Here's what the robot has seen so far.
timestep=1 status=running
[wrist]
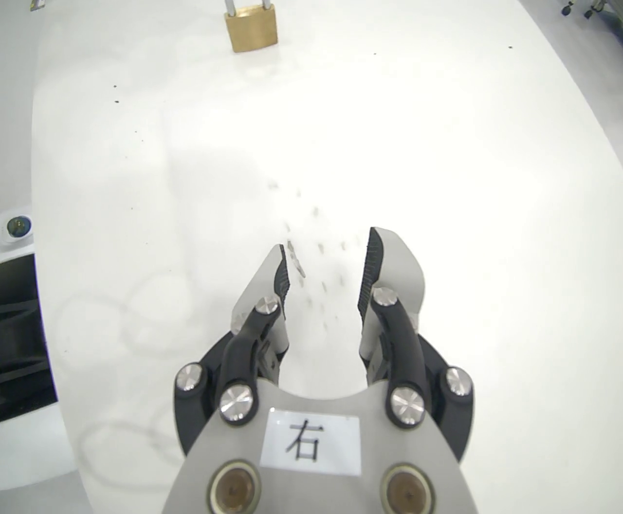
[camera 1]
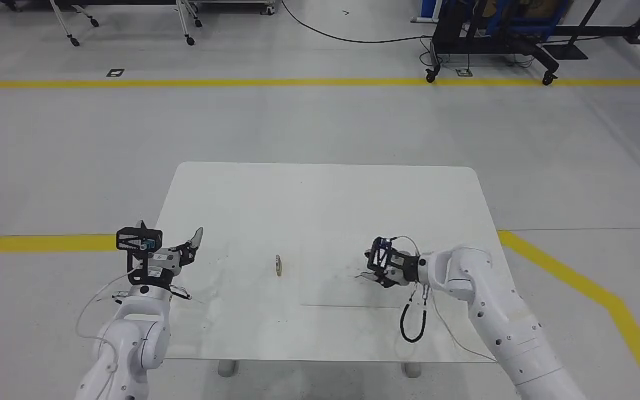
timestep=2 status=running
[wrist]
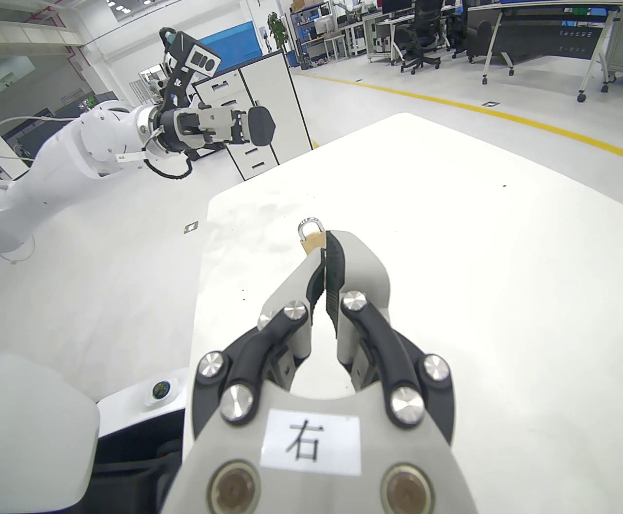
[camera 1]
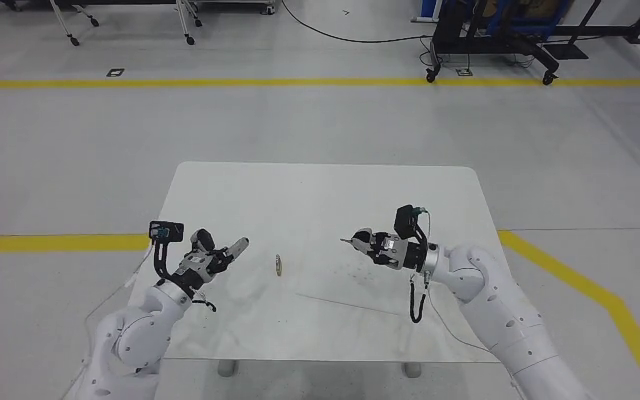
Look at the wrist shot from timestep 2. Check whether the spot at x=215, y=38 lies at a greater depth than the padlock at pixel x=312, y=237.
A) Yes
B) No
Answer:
A
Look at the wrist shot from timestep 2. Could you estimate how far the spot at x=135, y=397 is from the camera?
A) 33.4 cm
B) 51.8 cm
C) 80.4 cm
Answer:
B
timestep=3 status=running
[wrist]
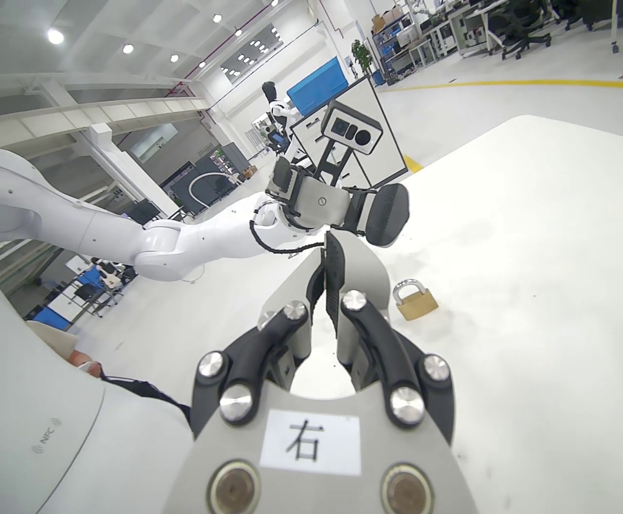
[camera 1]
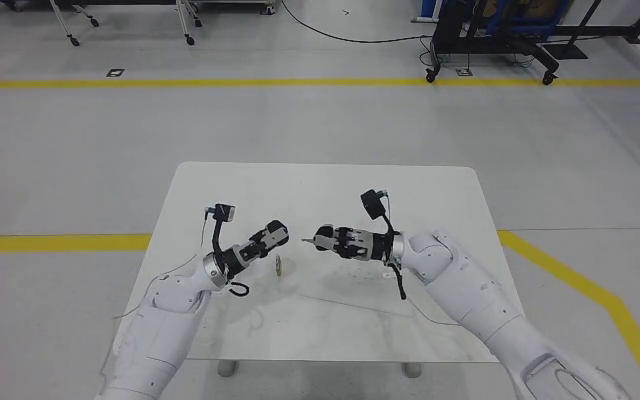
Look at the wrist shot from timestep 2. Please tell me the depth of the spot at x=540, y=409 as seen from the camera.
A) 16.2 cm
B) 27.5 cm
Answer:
A
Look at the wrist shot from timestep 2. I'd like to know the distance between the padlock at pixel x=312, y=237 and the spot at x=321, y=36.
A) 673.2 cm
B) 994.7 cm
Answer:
A
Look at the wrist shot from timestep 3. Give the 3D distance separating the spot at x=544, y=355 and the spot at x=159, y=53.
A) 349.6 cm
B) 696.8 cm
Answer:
B
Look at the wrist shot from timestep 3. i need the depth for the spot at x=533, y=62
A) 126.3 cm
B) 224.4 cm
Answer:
B
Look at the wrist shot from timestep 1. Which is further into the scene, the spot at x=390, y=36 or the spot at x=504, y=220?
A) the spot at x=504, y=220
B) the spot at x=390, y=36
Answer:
B
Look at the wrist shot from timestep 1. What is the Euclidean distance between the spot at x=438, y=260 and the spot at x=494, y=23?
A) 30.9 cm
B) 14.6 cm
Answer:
A
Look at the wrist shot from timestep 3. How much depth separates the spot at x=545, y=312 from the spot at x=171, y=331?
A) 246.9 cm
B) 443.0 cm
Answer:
A
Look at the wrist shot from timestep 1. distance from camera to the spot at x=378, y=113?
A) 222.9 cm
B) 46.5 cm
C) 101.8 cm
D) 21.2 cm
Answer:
D
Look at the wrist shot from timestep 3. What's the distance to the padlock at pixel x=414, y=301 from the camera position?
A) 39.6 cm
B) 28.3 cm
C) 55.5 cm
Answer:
B
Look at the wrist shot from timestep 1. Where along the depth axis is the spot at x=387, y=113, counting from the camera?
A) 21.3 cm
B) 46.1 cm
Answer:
A
